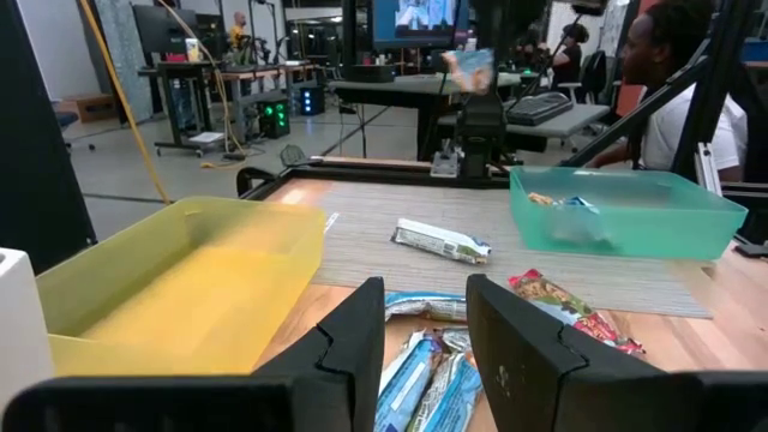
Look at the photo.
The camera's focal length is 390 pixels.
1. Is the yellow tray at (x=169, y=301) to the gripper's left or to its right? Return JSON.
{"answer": "left"}
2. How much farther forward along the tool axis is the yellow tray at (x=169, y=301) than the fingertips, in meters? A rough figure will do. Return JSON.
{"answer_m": 0.25}
